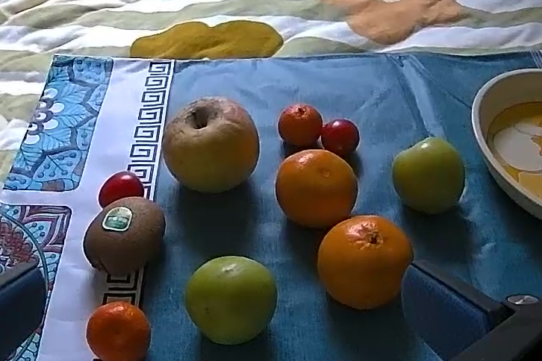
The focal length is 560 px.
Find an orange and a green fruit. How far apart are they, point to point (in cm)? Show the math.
Orange: at (363, 258), depth ≈ 31.8 cm
Green fruit: at (231, 295), depth ≈ 30.6 cm
Offset in the image plane ≈ 8.1 cm
Depth offset = 31.8 − 30.6 = 1.2 cm
Straight-line distance = √(offset in the image plane² + depth offset²) = √(8.1² + 1.2²) = 8.2 cm
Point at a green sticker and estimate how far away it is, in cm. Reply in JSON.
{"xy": [119, 218], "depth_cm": 36.1}
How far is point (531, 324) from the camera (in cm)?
8.5
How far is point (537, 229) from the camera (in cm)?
36.8
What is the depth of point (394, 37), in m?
0.93
